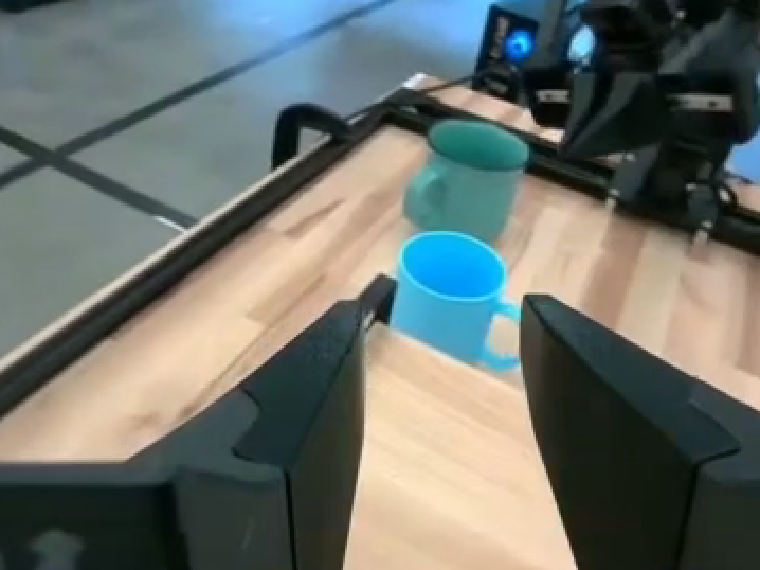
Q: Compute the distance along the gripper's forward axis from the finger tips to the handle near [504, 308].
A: approximately 14.9 inches
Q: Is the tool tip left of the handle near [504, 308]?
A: yes
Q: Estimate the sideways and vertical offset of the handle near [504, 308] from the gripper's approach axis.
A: right 3.4 inches and down 7.9 inches
